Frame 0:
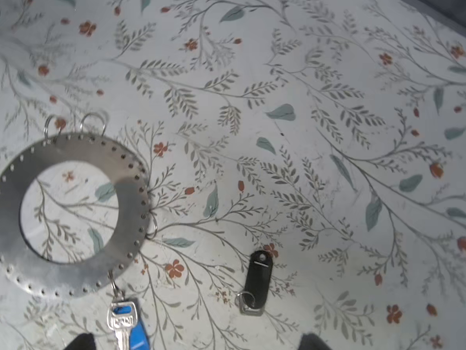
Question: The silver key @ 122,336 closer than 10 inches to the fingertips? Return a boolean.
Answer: True

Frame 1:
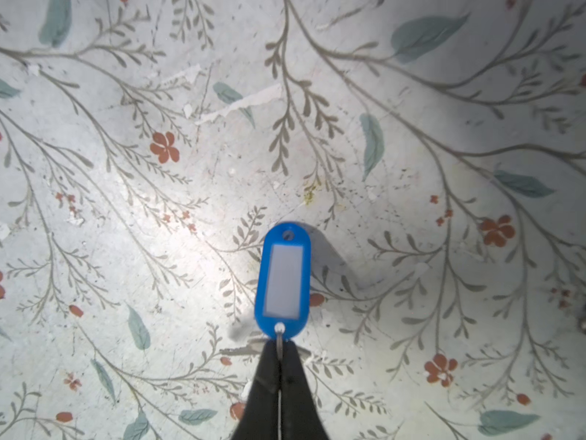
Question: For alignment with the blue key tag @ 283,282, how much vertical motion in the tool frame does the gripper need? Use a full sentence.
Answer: Measured in the wrist cam image, the blue key tag @ 283,282's vertical distance from the end effector's aim line is 0.6 inches up.

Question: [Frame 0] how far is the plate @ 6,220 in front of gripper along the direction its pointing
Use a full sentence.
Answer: The along-axis distance from the fingertips to the plate @ 6,220 works out to 5.4 inches.

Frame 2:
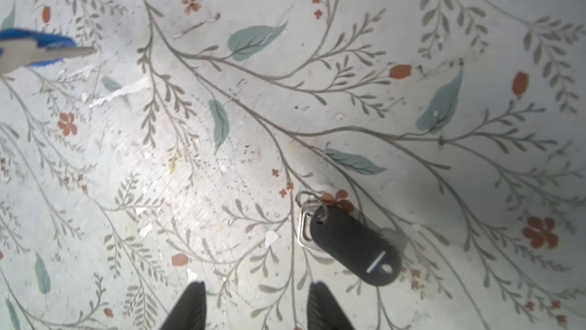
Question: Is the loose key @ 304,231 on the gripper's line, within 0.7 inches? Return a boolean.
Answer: False

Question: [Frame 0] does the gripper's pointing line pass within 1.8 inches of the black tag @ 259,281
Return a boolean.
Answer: False

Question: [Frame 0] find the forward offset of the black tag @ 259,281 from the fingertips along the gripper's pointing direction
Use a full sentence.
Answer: Looking down the gripper's axis, the fingertips are behind the black tag @ 259,281 by 4.7 inches.

